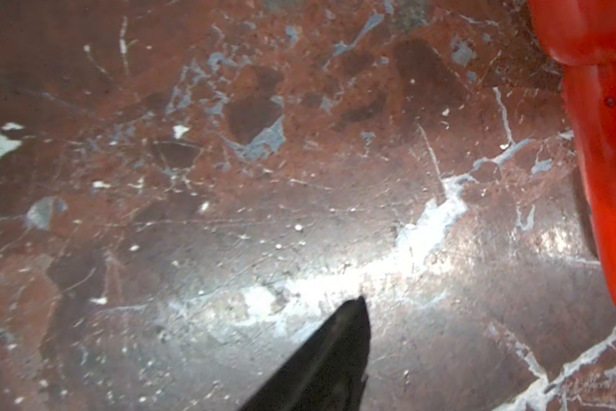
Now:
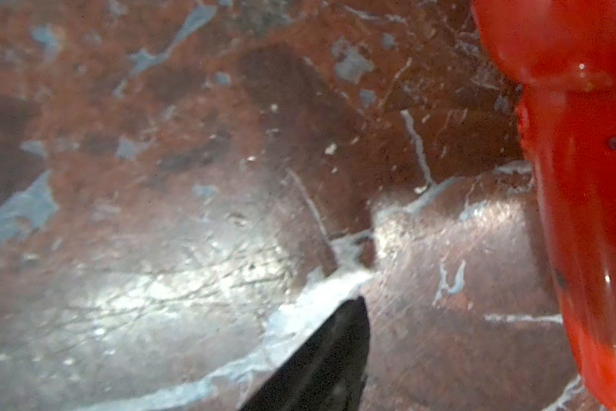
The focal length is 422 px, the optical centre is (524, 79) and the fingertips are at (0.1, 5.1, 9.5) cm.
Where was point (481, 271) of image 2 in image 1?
[547, 215]
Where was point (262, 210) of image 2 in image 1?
[401, 152]
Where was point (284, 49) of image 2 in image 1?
[421, 42]
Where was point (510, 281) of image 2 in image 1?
[570, 227]
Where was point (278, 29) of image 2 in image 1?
[419, 29]
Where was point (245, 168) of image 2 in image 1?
[392, 122]
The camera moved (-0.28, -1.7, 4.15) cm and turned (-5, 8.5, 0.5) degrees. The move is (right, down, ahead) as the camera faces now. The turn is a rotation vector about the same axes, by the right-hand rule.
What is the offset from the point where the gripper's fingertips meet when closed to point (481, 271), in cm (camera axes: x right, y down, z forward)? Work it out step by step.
Same point in image 1: (547, 215)
Lens distortion: small
Without the rotation = (547, 215) rotated by (5, -8.5, -0.5) degrees = (485, 176)
Shift in y = 176 - 271 = -95 px
Pixels from centre = 176 - 79 = 97 px
Depth = (focal length * move down - pixels from centre * move ahead) / shift = (422 * (-1.7) - 97 * 4.15) / (-95) = (-717.4 - 402.55) / (-95) = -1119.95 / (-95) = 11.8 cm
Right of the camera ≈ -1.2 cm
Down from the camera ≈ 5.0 cm
From the fingertips = (right, down, depth) - fingertips = (-1.2, 5.0, 11.8) - (0.1, 5.1, 9.5) = (-1.3, -0.1, 2.3) cm
Between the fingers? no
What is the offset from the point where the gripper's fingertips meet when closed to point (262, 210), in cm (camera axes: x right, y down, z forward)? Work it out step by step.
Same point in image 1: (401, 152)
Lens distortion: small
Without the rotation = (401, 152) rotated by (5, -8.5, -0.5) degrees = (332, 119)
Shift in y = 119 - 210 = -91 px
Pixels from centre = 119 - 79 = 40 px
Depth = (focal length * move down - pixels from centre * move ahead) / shift = (422 * (-1.7) - 40 * 4.15) / (-91) = (-717.4 - 166) / (-91) = -883.4 / (-91) = 9.7 cm
Right of the camera ≈ -6.0 cm
Down from the camera ≈ 2.8 cm
From the fingertips = (right, down, depth) - fingertips = (-6.0, 2.8, 9.7) - (0.1, 5.1, 9.5) = (-6.1, -2.3, 0.2) cm
Between the fingers? no
